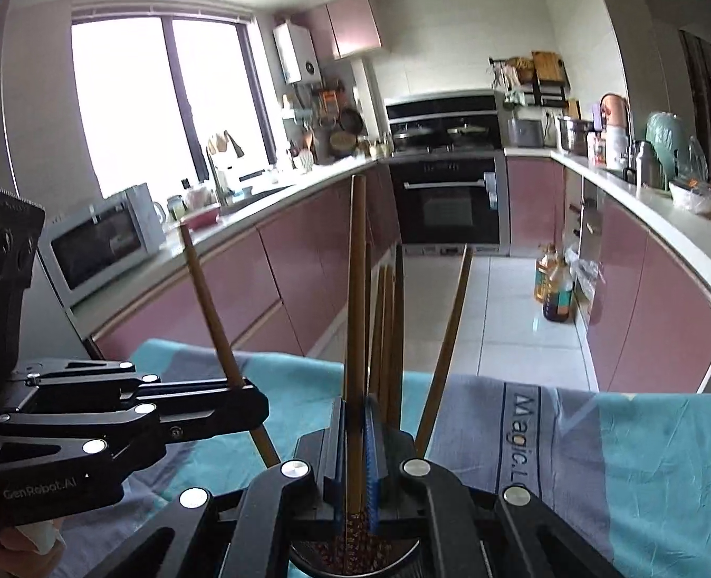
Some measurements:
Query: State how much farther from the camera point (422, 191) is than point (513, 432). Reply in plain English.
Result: About 2.000 metres.
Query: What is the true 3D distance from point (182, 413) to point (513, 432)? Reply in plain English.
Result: roughly 0.267 metres
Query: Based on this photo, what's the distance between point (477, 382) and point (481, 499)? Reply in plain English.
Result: Somewhere around 0.259 metres.
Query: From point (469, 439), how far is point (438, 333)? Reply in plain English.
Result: approx 1.401 metres
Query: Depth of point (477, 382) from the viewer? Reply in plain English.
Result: Maybe 0.303 metres.
